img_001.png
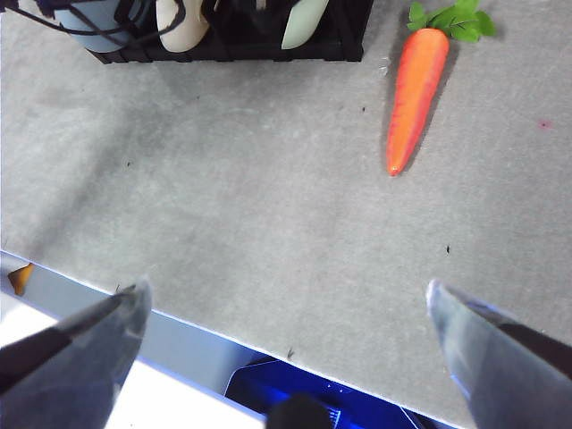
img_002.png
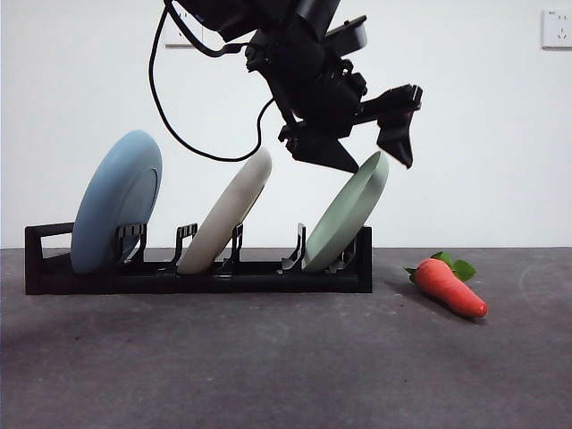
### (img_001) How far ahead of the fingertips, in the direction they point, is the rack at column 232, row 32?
0.420 m along the approach axis.

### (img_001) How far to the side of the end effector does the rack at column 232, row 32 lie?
About 0.073 m left.

